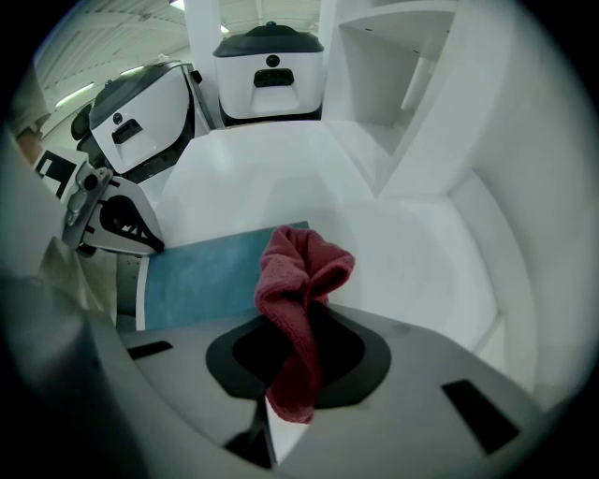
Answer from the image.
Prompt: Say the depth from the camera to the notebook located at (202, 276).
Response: Roughly 130 mm from the viewpoint.

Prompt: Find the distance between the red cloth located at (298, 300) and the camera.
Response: About 89 mm from the camera.

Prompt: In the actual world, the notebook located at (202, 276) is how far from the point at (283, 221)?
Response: Roughly 112 mm in a straight line.

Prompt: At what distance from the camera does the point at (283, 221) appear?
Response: It's about 173 mm away.

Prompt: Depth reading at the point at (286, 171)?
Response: Looks like 216 mm.

